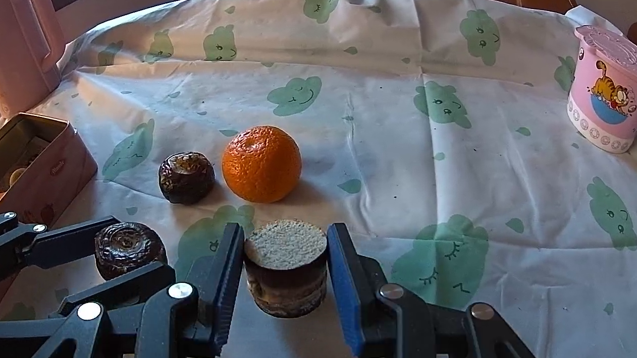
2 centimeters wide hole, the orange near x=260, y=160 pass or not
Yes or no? No
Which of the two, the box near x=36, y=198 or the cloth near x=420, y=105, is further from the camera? cloth
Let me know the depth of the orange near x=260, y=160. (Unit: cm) 17
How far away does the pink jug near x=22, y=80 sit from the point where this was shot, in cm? 35
